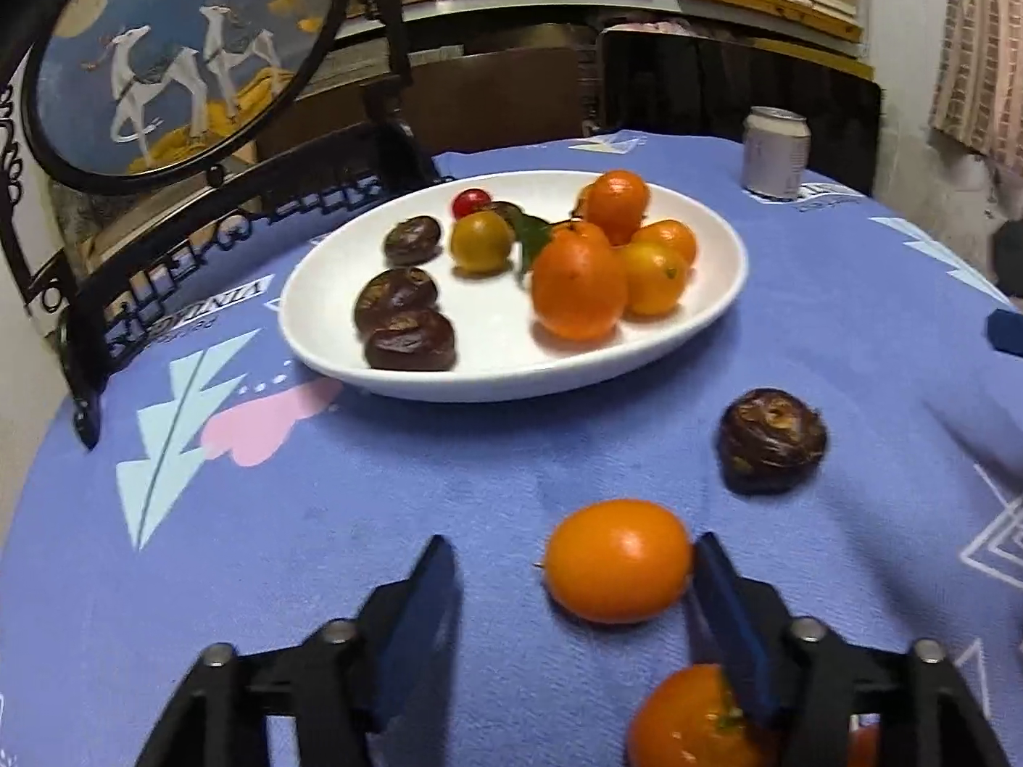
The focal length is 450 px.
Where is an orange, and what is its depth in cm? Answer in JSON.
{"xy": [618, 562], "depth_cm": 10.9}
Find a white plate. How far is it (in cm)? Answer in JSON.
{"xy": [505, 355], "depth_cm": 19.6}
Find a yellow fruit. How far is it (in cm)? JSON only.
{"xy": [481, 238], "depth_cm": 22.9}
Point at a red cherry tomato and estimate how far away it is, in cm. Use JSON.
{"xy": [473, 198], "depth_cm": 28.0}
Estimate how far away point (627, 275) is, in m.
0.191
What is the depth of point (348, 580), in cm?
13.1
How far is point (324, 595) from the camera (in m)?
0.127
